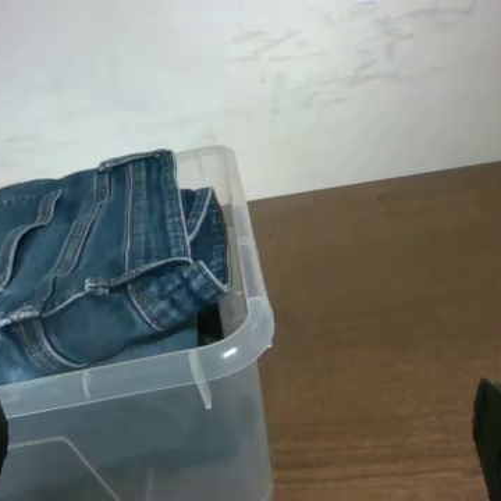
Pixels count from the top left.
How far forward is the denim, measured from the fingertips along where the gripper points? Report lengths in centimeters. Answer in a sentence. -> The denim is 15.2 cm ahead.
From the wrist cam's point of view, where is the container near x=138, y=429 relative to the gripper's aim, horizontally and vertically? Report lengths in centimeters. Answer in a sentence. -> Correction is 4.1 cm left and 10.1 cm down.
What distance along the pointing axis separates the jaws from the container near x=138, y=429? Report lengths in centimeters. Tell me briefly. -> Looks like 9.2 cm.
